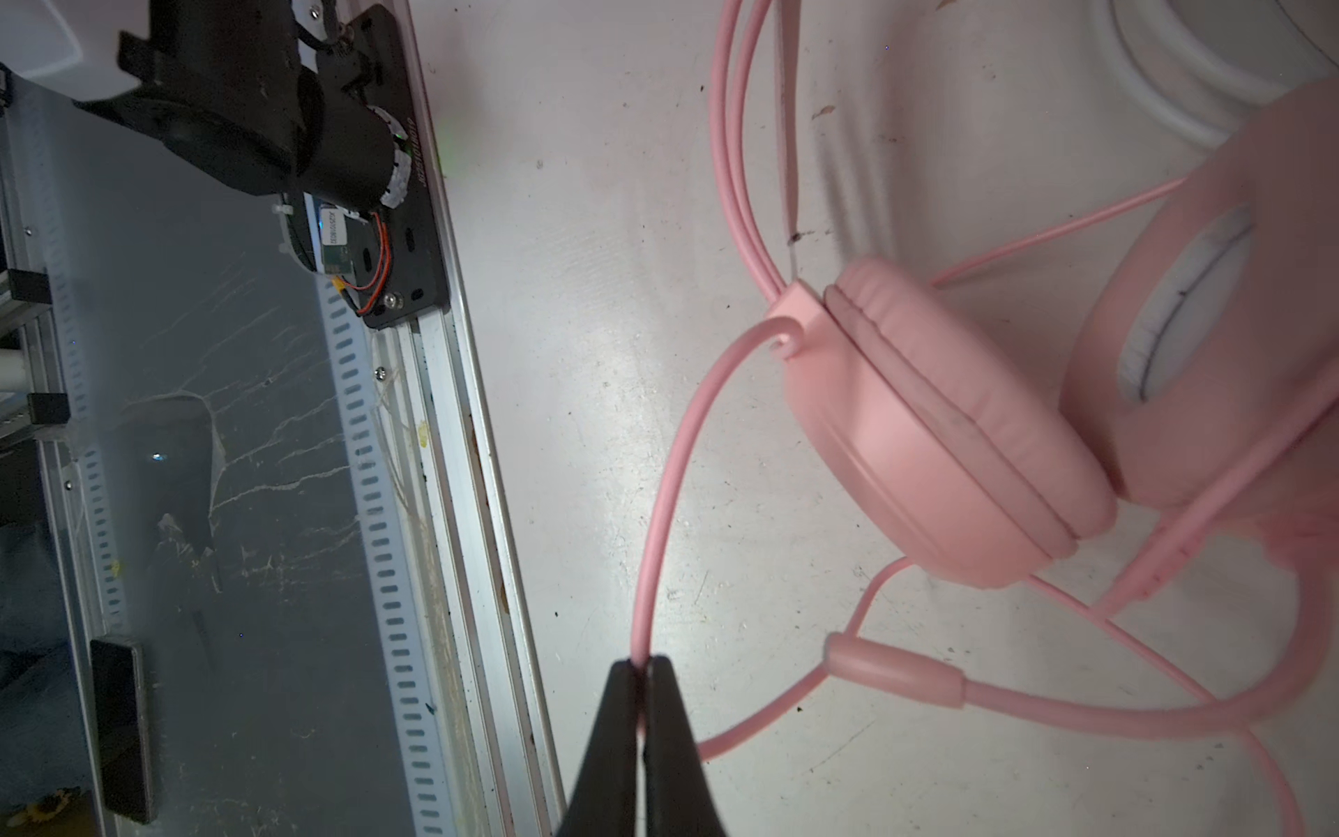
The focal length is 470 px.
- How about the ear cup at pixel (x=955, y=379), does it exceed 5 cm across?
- no
